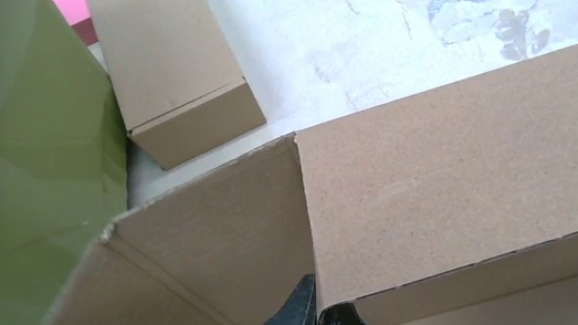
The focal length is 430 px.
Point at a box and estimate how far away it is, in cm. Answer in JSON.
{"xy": [186, 100], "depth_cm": 30.7}
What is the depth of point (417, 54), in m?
0.36
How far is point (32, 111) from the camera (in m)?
0.22
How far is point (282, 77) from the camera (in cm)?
37.2
